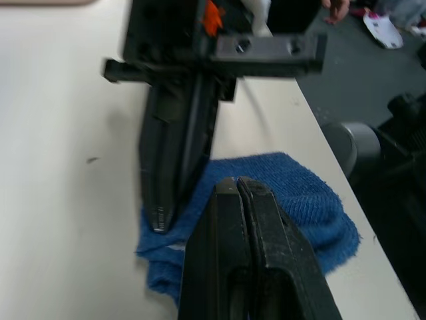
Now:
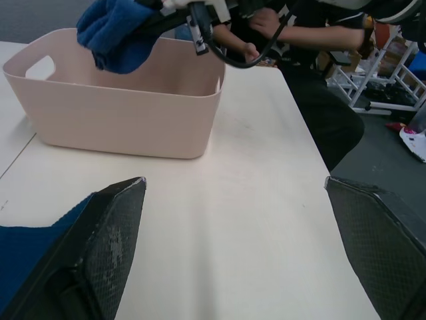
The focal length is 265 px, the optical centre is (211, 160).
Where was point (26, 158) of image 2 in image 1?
out of view
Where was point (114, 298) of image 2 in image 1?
on the gripper
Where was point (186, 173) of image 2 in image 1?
[70, 19]
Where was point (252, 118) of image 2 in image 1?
out of view
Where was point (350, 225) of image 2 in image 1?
on the gripper
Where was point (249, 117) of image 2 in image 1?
out of view
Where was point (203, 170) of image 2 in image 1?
[94, 14]
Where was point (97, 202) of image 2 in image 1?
on the gripper
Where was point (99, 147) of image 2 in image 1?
out of view
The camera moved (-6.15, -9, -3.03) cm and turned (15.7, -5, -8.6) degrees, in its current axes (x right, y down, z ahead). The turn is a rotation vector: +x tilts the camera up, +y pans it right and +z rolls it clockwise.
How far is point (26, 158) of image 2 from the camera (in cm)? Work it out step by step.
Same point in image 1: out of view, so can't triangulate
Depth by eye: about 30.4 cm
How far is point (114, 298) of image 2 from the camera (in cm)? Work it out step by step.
Same point in image 1: it moves with the camera, so can't triangulate
Depth by eye: about 6.7 cm
